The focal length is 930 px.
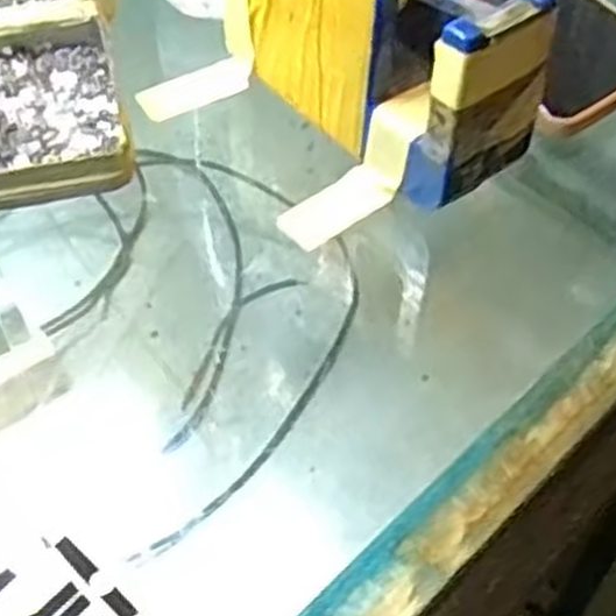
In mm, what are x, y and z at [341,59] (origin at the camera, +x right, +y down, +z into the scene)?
(12, -89, 333)

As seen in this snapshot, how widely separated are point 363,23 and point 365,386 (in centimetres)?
22.9

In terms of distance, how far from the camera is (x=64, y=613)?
0.745 ft

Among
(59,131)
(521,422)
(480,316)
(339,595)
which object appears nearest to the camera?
(339,595)

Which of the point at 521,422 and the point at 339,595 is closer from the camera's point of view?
the point at 339,595

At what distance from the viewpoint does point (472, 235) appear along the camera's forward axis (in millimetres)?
558

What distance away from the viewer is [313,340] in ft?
1.68

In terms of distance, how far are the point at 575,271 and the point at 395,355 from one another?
0.13m

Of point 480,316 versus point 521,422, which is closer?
point 521,422

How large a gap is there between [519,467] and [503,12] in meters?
0.14

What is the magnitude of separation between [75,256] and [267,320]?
123 millimetres

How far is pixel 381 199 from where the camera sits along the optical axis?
13.52 inches

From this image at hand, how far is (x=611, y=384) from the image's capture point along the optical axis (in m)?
0.30

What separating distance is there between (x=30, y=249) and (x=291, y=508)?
228 mm

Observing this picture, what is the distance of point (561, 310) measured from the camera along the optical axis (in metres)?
0.54

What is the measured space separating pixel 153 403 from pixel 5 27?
7.87 inches

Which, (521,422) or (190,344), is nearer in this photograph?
(521,422)

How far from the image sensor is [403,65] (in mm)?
330

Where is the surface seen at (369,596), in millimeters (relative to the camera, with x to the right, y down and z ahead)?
(17, 78, 258)

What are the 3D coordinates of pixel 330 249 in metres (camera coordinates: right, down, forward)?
(0.013, -0.034, 0.545)

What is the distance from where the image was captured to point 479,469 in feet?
0.93

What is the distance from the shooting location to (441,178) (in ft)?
1.05

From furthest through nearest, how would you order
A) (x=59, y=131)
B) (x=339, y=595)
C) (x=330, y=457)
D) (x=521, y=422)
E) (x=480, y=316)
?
(x=480, y=316) > (x=330, y=457) > (x=59, y=131) > (x=521, y=422) > (x=339, y=595)
